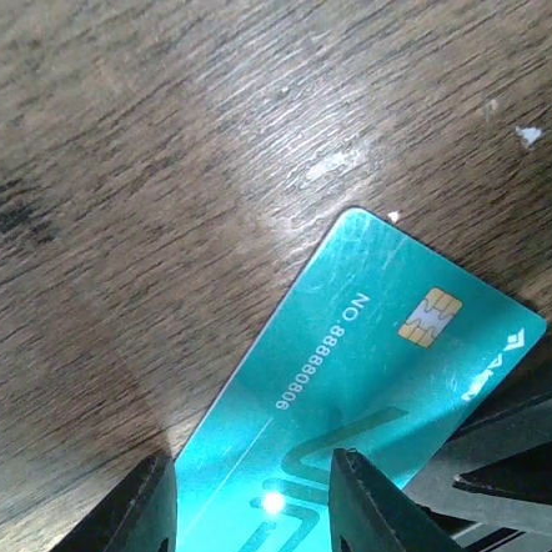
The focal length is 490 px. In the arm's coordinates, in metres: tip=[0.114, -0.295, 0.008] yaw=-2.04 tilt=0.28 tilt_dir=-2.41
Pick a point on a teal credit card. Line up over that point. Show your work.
Teal credit card: pixel (386, 342)
Going straight down, the gripper lands at: (248, 464)
Error right in the image ≈ 0.026 m
Error up in the image ≈ 0.026 m
Image right, in the arm's axes = (cos(yaw), sin(yaw)) = (cos(-2.04), sin(-2.04)) = (-0.452, -0.892)
Image up, in the arm's axes = (-sin(yaw), cos(yaw)) = (0.892, -0.452)
Move = error right × image right + error up × image up = 0.026 × (-0.452, -0.892) + 0.026 × (0.892, -0.452) = (0.011, -0.035) m
New position = tip + move = (0.114, -0.295) + (0.011, -0.035) = (0.125, -0.330) m
Distance to move = √(0.011² + (-0.035)²) = 0.037 m
Lined up before the move (within 0.02 m)? 0.037 ≥ 0.02, so no
